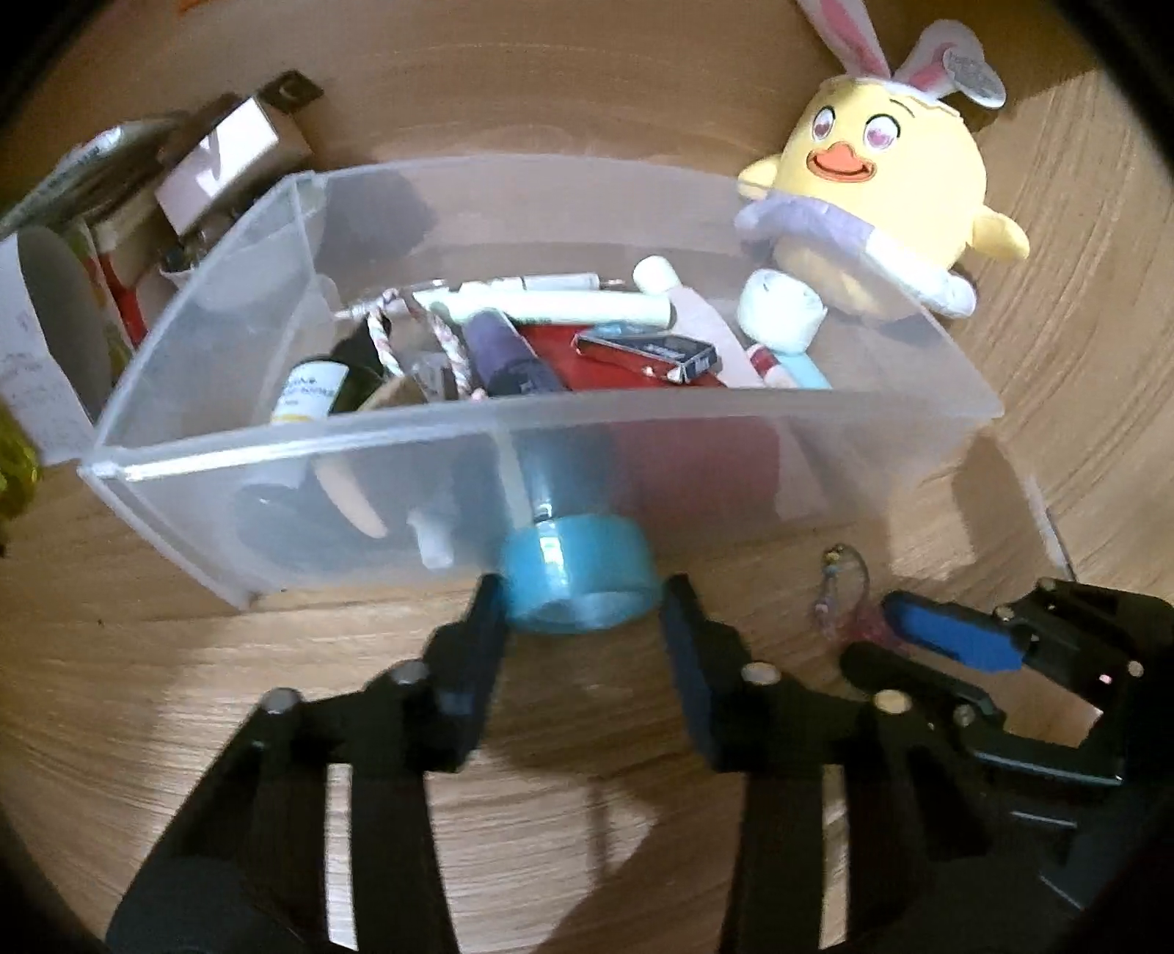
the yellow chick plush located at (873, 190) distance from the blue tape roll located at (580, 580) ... 25 cm
